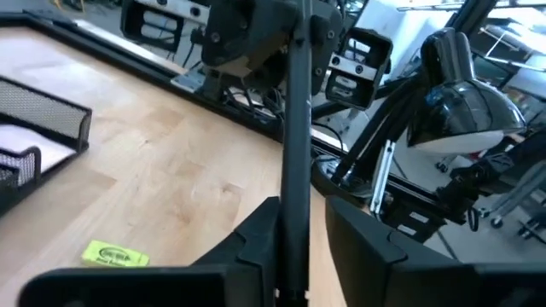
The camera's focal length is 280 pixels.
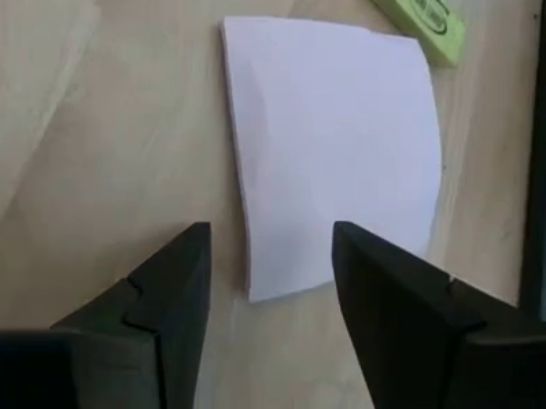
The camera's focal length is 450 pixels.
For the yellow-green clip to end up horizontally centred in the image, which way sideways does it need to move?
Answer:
Left.
